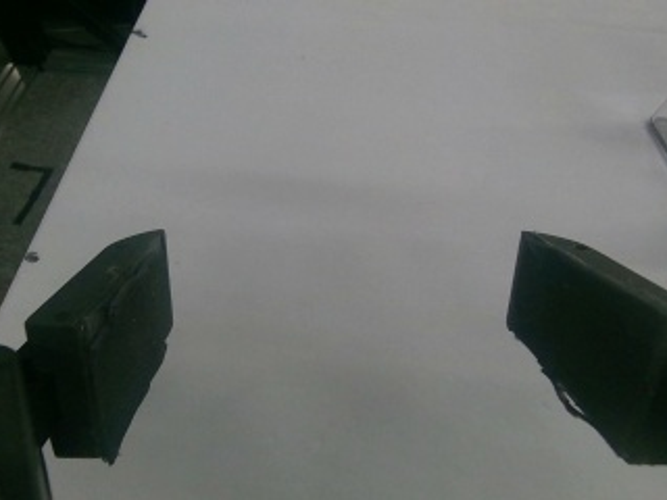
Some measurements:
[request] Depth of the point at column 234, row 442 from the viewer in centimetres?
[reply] 11.6
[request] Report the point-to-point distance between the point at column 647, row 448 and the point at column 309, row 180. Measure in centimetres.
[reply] 12.5
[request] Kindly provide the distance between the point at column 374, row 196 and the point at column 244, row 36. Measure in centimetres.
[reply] 11.1
